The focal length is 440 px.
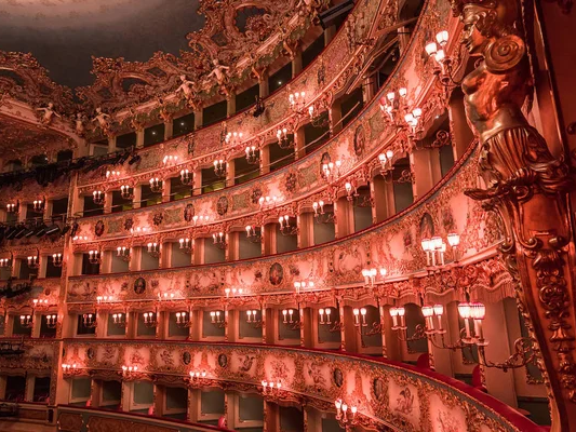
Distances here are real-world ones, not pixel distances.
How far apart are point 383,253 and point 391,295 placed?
0.86 meters

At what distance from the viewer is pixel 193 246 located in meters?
17.8

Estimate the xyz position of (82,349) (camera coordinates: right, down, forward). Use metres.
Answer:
(-9.20, 5.98, 19.32)

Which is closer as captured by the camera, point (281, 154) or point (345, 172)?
point (345, 172)

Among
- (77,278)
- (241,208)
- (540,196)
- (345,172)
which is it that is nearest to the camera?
(540,196)

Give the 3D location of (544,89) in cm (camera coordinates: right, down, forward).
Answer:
(139, -69, 242)

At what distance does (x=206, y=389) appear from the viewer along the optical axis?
15.6m

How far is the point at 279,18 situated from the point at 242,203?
6.80m

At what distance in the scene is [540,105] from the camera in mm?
2457

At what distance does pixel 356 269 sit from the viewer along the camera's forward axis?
10.3m

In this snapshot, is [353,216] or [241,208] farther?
[241,208]

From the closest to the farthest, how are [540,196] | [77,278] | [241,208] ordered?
[540,196] < [241,208] < [77,278]

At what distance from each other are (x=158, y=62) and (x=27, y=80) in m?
6.27

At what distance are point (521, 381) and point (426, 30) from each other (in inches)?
234

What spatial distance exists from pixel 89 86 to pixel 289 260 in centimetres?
1370

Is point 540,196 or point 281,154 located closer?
point 540,196

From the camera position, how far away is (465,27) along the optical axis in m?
2.68

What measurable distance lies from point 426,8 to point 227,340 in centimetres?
1268

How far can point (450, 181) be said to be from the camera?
237 inches

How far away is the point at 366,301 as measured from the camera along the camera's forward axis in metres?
10.1

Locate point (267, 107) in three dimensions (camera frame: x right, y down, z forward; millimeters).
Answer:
(-768, -4035, 16234)

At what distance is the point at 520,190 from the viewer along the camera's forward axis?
227 centimetres

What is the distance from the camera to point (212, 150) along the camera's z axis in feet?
59.5
